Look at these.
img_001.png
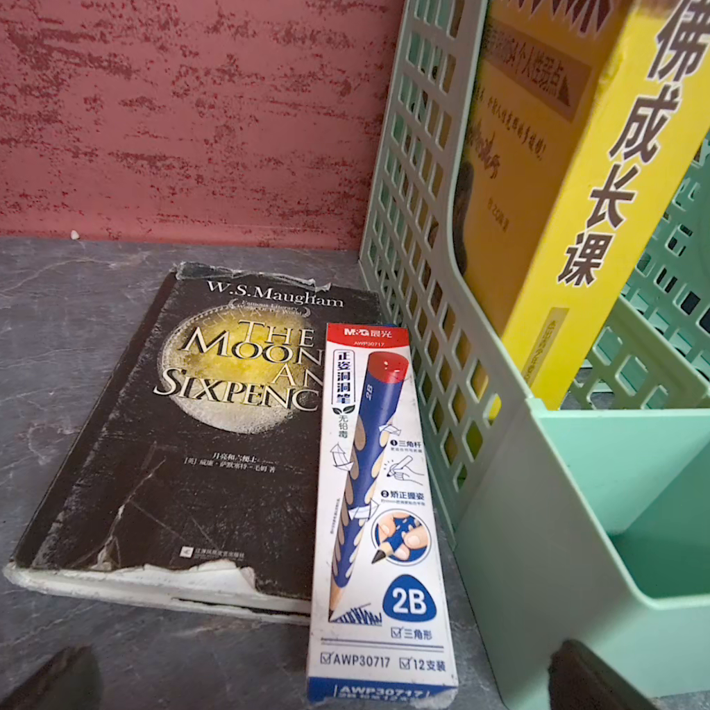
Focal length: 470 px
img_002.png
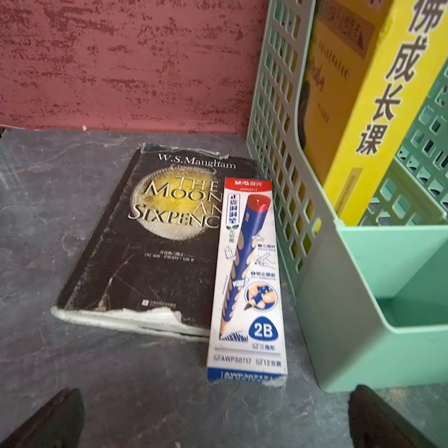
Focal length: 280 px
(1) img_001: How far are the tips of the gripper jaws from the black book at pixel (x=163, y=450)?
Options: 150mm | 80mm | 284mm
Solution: 150mm
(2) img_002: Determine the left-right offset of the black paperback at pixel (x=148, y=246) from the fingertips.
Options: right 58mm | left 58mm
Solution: left 58mm
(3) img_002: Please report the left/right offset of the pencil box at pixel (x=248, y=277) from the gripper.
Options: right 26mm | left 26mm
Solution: right 26mm
